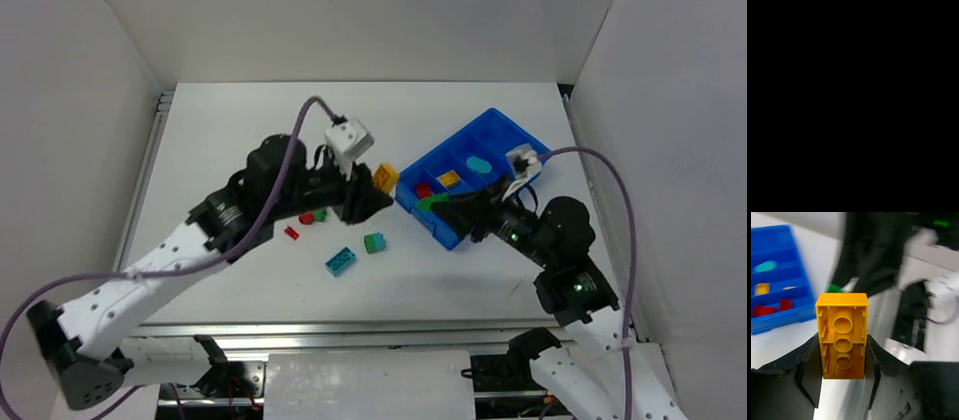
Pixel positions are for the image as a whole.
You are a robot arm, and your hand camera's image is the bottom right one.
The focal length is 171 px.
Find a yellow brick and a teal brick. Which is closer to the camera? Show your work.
Yellow brick: pixel (841, 335), depth ≈ 11.7 cm
Teal brick: pixel (766, 266), depth ≈ 54.3 cm
Compare the depths: 11.7 < 54.3
Answer: yellow brick
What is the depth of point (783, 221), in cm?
71.7
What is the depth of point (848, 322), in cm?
11.7
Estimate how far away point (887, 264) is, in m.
0.21
